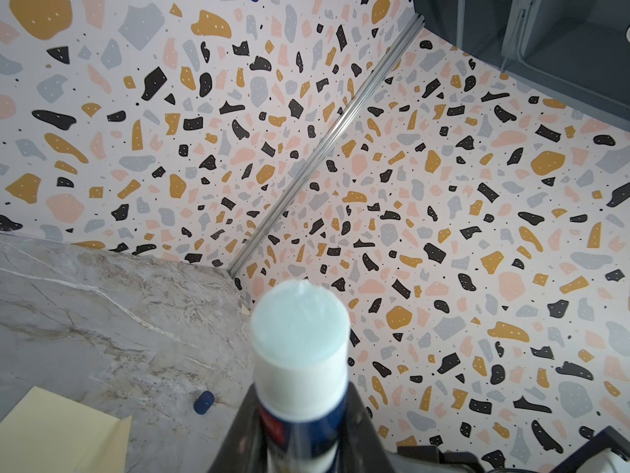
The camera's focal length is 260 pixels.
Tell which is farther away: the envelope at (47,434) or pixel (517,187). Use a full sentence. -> Between pixel (517,187) and the envelope at (47,434), the one that lies farther from the camera is pixel (517,187).
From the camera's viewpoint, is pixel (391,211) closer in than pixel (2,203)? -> No
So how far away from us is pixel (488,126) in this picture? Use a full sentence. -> The camera sees pixel (488,126) at a depth of 0.723 m.
